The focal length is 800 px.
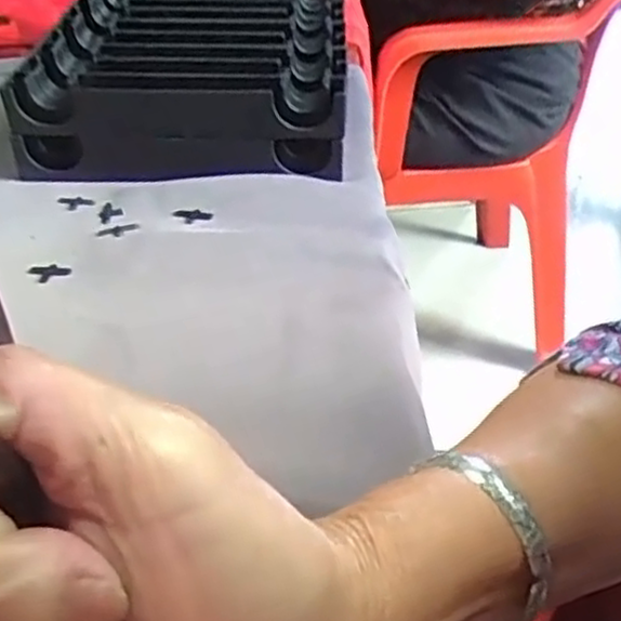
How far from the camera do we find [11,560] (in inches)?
5.13

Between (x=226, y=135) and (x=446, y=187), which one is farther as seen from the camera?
(x=446, y=187)

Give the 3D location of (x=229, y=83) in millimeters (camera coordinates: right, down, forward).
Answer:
(-46, -130, 463)

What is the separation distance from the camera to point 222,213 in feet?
1.485

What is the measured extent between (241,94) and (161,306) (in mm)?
145

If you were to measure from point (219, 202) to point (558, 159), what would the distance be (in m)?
0.685

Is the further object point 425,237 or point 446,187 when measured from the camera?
point 425,237

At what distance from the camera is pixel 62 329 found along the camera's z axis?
0.376 meters

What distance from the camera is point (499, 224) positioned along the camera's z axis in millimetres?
1461

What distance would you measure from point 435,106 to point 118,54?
486 millimetres

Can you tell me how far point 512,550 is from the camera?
0.207 meters

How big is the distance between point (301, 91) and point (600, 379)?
289 mm

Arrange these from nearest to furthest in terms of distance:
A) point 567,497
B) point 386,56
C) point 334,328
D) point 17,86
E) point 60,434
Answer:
point 60,434
point 567,497
point 334,328
point 17,86
point 386,56

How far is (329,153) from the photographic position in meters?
0.482

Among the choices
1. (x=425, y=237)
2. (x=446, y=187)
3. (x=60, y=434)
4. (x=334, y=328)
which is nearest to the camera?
(x=60, y=434)

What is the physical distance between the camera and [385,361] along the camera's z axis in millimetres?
361

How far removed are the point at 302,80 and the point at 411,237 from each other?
0.933 m

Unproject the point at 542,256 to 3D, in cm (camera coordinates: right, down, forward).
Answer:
(32.5, -7.5, 111.6)

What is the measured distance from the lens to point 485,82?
858 millimetres

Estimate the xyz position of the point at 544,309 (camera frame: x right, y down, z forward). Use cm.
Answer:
(34.4, -0.1, 117.1)

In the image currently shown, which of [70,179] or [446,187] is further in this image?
[446,187]

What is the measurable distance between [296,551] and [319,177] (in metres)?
0.348

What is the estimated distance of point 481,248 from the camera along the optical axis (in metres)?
1.464
